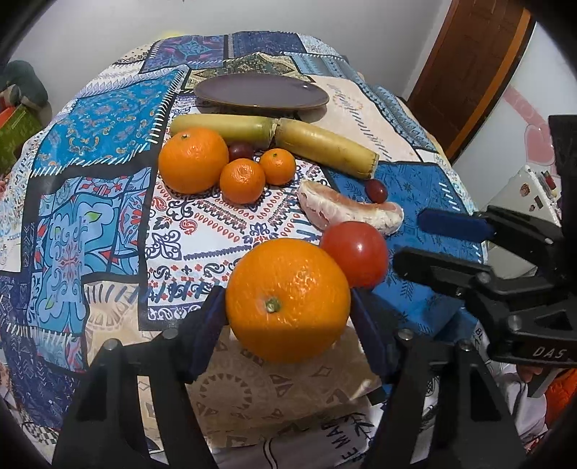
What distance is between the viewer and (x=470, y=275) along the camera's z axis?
0.076 meters

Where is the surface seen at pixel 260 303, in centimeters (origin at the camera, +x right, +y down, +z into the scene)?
(-1.3, 3.1, 9.3)

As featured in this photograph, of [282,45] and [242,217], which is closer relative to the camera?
[242,217]

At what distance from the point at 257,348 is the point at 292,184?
0.145 metres

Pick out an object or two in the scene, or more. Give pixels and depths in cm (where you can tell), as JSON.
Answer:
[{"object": "empty purple plate", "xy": [261, 92], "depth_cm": 29.2}, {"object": "big orange", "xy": [288, 301], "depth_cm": 9.2}, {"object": "wooden door", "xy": [468, 65]}]

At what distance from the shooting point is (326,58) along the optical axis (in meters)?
0.445

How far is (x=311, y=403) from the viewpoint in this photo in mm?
103

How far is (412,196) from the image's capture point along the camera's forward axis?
23.3cm

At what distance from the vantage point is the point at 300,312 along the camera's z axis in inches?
3.56

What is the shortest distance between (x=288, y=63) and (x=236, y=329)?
20.36 inches

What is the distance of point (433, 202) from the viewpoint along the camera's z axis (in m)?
0.238

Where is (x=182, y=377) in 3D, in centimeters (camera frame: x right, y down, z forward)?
(-3.6, 4.8, 5.6)

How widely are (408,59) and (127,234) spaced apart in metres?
2.344

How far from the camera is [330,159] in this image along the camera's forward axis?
208mm

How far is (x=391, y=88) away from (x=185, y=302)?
7.795 ft

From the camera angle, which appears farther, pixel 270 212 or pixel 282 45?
pixel 282 45

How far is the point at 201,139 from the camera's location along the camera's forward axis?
0.526 ft
